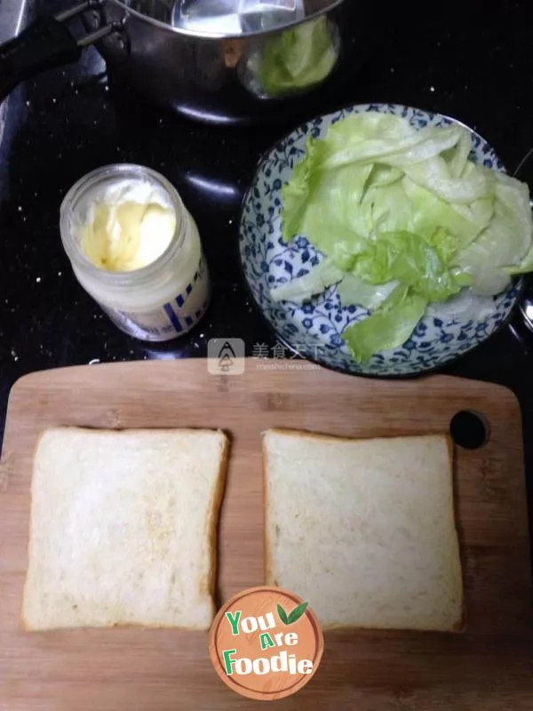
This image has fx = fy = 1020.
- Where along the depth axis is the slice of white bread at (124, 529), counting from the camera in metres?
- about 0.636 meters
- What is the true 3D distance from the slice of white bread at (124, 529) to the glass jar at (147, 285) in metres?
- about 0.157 meters
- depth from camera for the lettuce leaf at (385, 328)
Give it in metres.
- about 0.659 meters
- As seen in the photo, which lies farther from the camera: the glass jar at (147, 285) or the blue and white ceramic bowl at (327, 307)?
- the blue and white ceramic bowl
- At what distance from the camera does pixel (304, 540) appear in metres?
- about 0.636 meters
